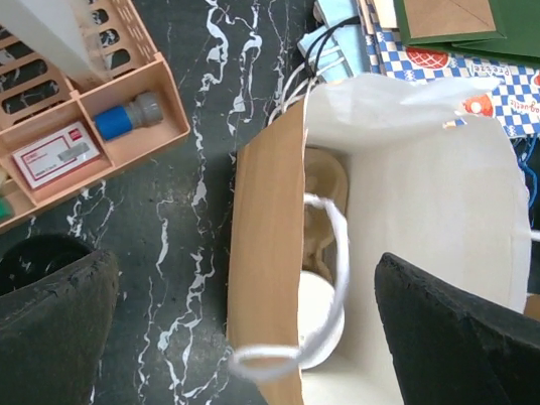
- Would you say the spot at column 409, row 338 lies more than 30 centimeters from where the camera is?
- nope
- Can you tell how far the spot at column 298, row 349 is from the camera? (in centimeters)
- 21.6 centimeters
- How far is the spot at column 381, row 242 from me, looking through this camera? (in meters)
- 0.395 meters
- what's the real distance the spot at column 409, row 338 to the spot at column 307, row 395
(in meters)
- 0.245 meters
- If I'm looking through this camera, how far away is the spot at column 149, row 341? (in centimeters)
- 45.4 centimeters
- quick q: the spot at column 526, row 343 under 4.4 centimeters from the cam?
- nope
